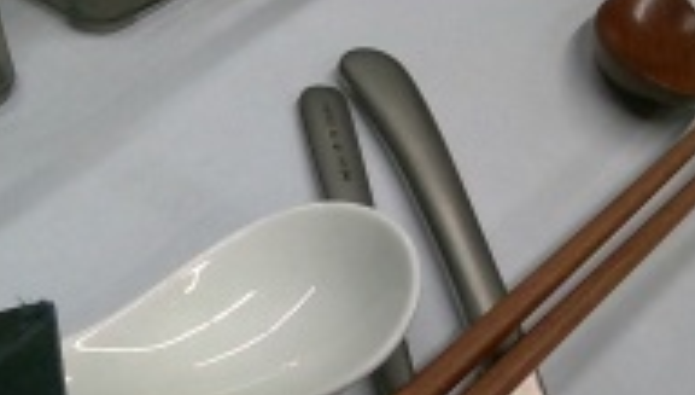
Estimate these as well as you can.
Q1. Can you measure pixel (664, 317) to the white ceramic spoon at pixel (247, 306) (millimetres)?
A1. about 96 millimetres

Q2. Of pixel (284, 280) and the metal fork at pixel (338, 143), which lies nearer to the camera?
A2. pixel (284, 280)

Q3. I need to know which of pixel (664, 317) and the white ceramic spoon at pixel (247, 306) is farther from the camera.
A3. pixel (664, 317)

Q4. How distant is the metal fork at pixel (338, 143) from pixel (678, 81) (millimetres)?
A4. about 98 millimetres

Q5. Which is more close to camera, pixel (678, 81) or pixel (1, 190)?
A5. pixel (1, 190)

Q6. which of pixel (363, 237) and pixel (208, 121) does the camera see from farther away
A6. pixel (208, 121)

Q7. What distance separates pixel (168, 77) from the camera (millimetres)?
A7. about 217 millimetres

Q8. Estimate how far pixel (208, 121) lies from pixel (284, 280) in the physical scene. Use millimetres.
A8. about 67 millimetres

